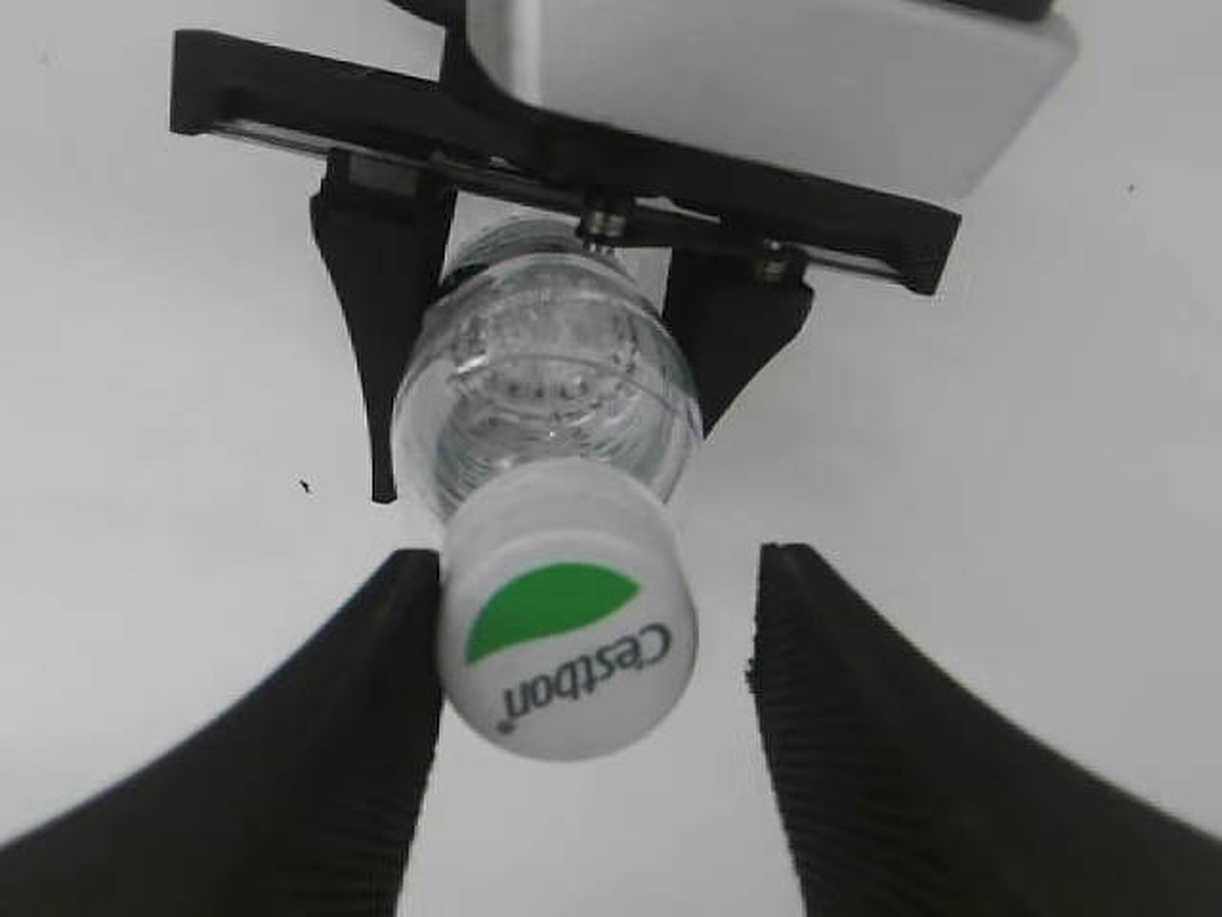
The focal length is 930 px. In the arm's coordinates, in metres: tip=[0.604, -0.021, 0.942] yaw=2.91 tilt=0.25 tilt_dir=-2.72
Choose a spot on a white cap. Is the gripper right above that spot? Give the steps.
White cap: at (566, 631)
Going straight down, the gripper lands at: (606, 620)
Offset right in the picture ~ -0.007 m
Offset up in the picture ~ 0.005 m
Picture right, in the arm's axes = (cos(yaw), sin(yaw)) = (cos(2.91), sin(2.91)) = (-0.973, 0.230)
Picture up, in the arm's axes = (-sin(yaw), cos(yaw)) = (-0.230, -0.973)
Move = offset right * picture right + offset up * picture up = -0.007 * (-0.973, 0.230) + 0.005 * (-0.230, -0.973) = (0.006, -0.006) m
Goal = tip + move = (0.604, -0.021) + (0.006, -0.006) = (0.610, -0.027) m
Length of the move = sqrt(0.006**2 + (-0.006)**2) = 0.008 m
Lined up (within 0.02 m)? 0.008 < 0.02, so yes
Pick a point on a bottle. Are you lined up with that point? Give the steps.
Bottle: at (548, 411)
Going straight down, the gripper lands at: (606, 620)
Offset right in the picture ~ 0.000 m
Offset up in the picture ~ 0.017 m
Picture right, in the arm's axes = (cos(yaw), sin(yaw)) = (cos(2.91), sin(2.91)) = (-0.973, 0.230)
Picture up, in the arm's axes = (-sin(yaw), cos(yaw)) = (-0.230, -0.973)
Move = offset right * picture right + offset up * picture up = 0.000 * (-0.973, 0.230) + 0.017 * (-0.230, -0.973) = (-0.004, -0.017) m
Goal = tip + move = (0.604, -0.021) + (-0.004, -0.017) = (0.600, -0.038) m
Length of the move = sqrt((-0.004)**2 + (-0.017)**2) = 0.017 m
Lined up (within 0.02 m)? 0.017 < 0.02, so yes
